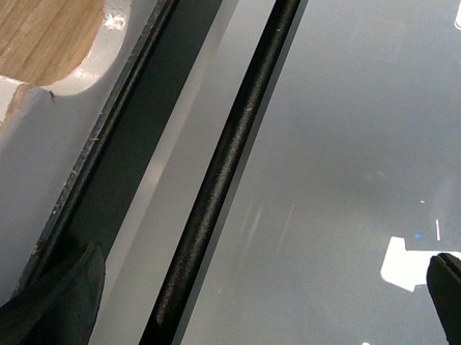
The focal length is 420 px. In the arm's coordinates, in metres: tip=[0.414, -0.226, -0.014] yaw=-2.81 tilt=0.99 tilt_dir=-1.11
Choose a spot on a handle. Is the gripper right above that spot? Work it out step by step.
Handle: pixel (226, 160)
Where the gripper would land: (286, 329)
Offset right in the picture: about -0.007 m
Offset up in the picture: about 0.022 m
Picture right, in the arm's axes = (cos(yaw), sin(yaw)) = (cos(-2.81), sin(-2.81)) = (-0.946, -0.326)
Picture up, in the arm's axes = (-sin(yaw), cos(yaw)) = (0.326, -0.946)
Move = offset right * picture right + offset up * picture up = -0.007 * (-0.946, -0.326) + 0.022 * (0.326, -0.946) = (0.014, -0.019) m
Target = tip + move = (0.414, -0.226) + (0.014, -0.019) = (0.428, -0.245) m
Distance to move = sqrt(0.014^2 + (-0.019)^2) = 0.024 m
Lined up (within 0.02 m)? 0.024 >= 0.02, so no
